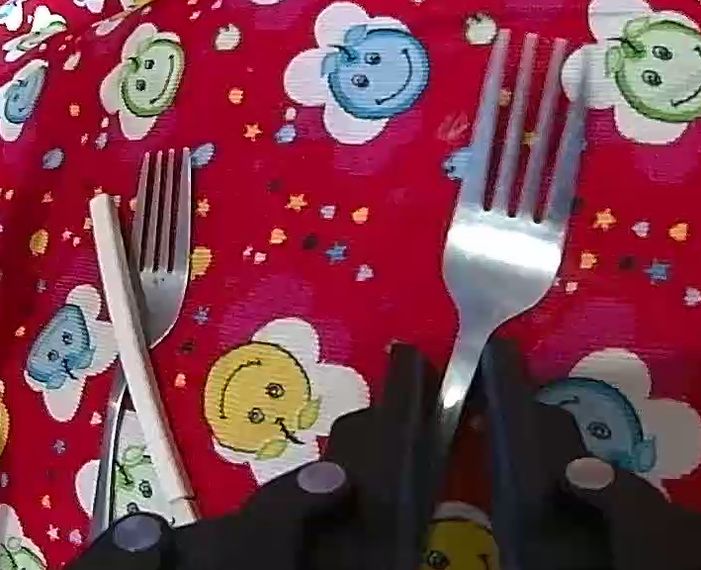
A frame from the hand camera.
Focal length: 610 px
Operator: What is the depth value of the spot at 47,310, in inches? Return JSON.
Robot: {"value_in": 6.9}
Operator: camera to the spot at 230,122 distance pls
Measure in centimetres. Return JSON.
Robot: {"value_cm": 16.2}
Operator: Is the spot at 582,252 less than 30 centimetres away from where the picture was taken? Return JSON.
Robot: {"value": true}
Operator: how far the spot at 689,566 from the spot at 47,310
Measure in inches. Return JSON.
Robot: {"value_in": 7.0}
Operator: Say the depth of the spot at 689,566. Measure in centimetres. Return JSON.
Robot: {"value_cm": 6.3}
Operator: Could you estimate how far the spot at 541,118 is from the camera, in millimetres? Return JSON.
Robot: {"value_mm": 132}
